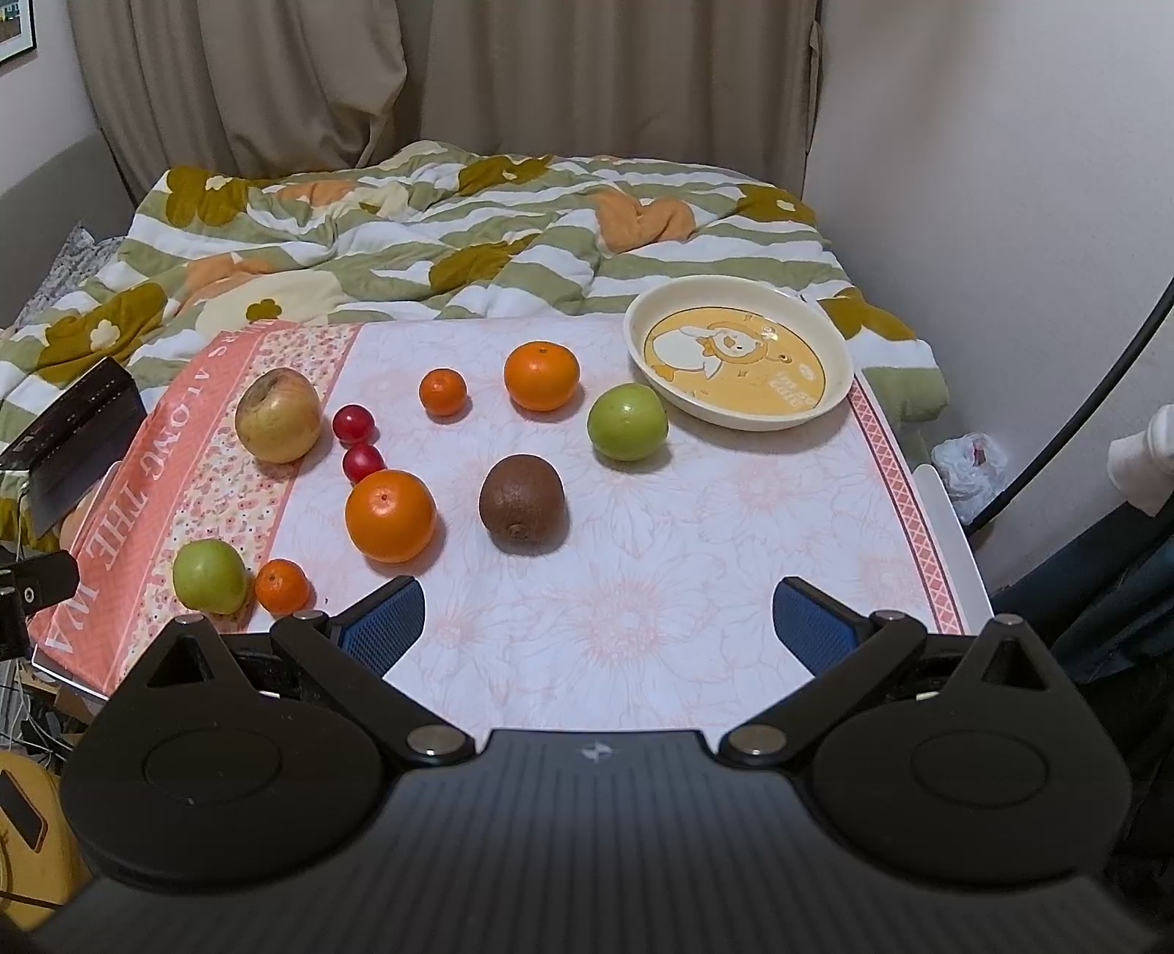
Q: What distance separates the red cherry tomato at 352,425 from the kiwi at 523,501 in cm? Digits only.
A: 15.9
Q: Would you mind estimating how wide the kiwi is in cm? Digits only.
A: 5.2
